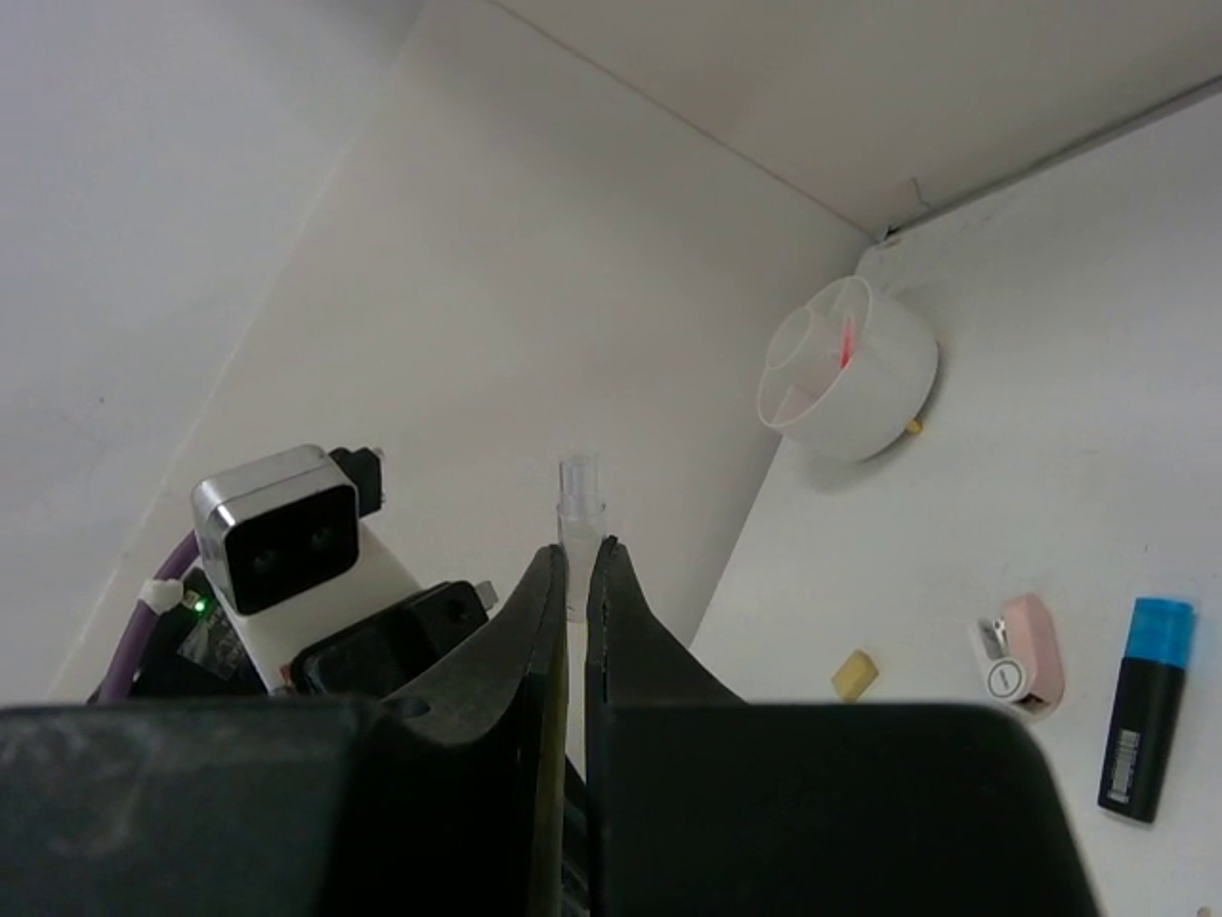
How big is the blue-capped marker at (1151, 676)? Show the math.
Actual span ≈ 10.3 cm
Edges: (1124, 813), (1167, 600)
Span in the image = √((1167 − 1124)² + (813 − 600)²) = 217 px
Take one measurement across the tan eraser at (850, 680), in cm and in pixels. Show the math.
Actual span ≈ 3.7 cm
Edges: (837, 694), (872, 659)
Span in the image = √((872 − 837)² + (694 − 659)²) = 49 px
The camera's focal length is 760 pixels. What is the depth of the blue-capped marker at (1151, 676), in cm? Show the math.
Distance from the camera = focal length × actual span ÷ span in the image = 760 × 10.3 ÷ 217 = 36.1 cm
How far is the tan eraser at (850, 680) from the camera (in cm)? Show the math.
Distance from the camera = focal length × actual span ÷ span in the image = 760 × 3.7 ÷ 49 = 57.4 cm
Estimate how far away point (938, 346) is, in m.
0.66
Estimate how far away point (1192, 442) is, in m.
0.41
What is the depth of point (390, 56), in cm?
78.9
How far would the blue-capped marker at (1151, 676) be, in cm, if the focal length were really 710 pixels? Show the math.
Distance from the camera = focal length × actual span ÷ span in the image = 710 × 10.3 ÷ 217 = 33.7 cm
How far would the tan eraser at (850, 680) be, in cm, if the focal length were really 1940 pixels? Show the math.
Distance from the camera = focal length × actual span ÷ span in the image = 1940 × 3.7 ÷ 49 = 146.5 cm
